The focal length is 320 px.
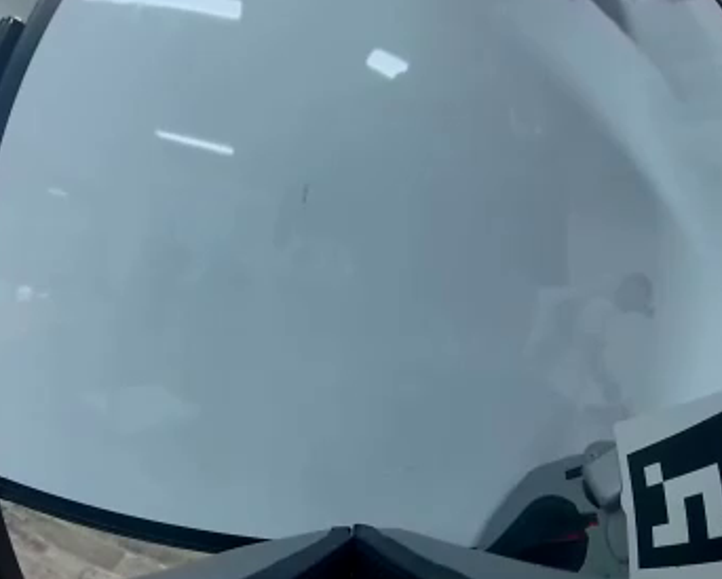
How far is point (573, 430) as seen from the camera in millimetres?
214

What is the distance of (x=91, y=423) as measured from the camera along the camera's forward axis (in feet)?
0.458

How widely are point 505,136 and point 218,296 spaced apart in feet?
0.628

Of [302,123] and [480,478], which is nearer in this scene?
[302,123]

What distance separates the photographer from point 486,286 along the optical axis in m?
0.189

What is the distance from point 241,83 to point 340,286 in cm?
12.1

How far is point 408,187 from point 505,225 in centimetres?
6.5

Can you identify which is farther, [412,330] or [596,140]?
[596,140]

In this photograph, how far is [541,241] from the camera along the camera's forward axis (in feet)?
0.647

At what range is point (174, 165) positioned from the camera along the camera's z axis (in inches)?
5.92

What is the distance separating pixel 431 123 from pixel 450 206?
48 mm

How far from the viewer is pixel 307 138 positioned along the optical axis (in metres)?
0.165

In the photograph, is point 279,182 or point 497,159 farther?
point 497,159

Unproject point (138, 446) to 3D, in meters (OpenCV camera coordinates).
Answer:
(-0.132, 0.086, 0.146)

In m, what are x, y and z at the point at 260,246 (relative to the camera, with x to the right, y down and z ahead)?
(-0.050, -0.023, 0.161)

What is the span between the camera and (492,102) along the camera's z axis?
18.7 centimetres

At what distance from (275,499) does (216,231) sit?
0.162 m

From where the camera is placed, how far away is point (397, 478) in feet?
0.598

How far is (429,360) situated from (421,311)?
0.030 metres

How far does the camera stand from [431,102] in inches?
7.04

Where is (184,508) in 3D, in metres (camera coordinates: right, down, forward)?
(-0.113, 0.133, 0.152)
